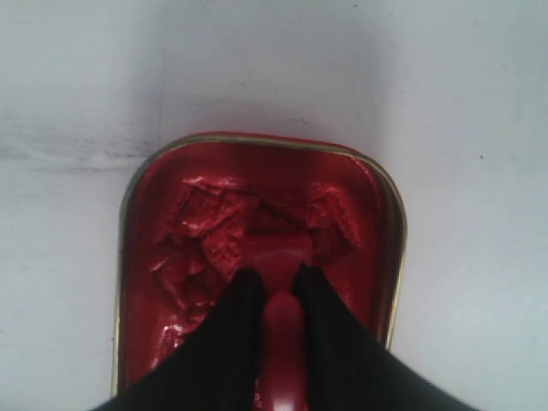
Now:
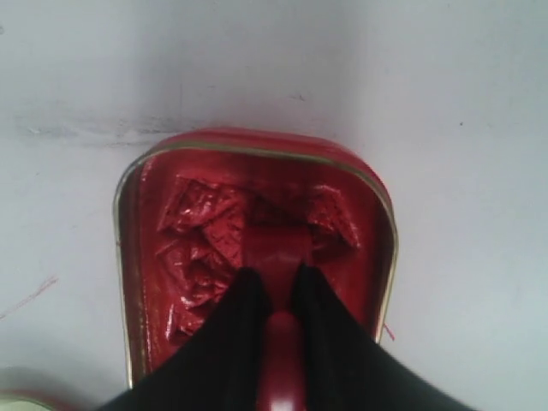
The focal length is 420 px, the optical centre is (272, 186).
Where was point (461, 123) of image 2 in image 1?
[481, 155]
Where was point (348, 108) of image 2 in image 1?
[357, 134]
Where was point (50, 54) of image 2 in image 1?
out of view
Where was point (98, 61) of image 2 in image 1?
[57, 68]
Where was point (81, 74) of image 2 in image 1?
[36, 84]
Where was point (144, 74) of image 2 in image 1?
[115, 86]
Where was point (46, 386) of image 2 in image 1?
out of view
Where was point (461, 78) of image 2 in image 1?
[483, 104]
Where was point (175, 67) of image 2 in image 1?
[155, 79]
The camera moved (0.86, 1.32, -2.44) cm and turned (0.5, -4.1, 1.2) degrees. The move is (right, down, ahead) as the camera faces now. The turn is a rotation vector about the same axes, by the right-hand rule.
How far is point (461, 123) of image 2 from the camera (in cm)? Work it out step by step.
Same point in image 1: (481, 155)
Lens distortion: small
With the camera's turn undone = (481, 155) rotated by (-0.5, 4.1, -1.2) degrees = (519, 153)
Shift in x = 519 - 461 = 58 px
Pixels from centre = 519 - 272 = 247 px
Depth = (focal length * move right - pixels from centre * move ahead) / shift = (420 * 0.86 - 247 * (-2.44)) / 58 = (361.2 - (-602.68)) / 58 = 963.88 / 58 = 16.6 cm
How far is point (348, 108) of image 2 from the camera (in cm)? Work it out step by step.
Same point in image 1: (357, 134)
Lens distortion: small
With the camera's turn undone = (357, 134) rotated by (-0.5, 4.1, -1.2) degrees = (388, 135)
Shift in x = 388 - 348 = 40 px
Pixels from centre = 388 - 272 = 116 px
Depth = (focal length * move right - pixels from centre * move ahead) / shift = (420 * 0.86 - 116 * (-2.44)) / 40 = (361.2 - (-283.04)) / 40 = 644.24 / 40 = 16.1 cm
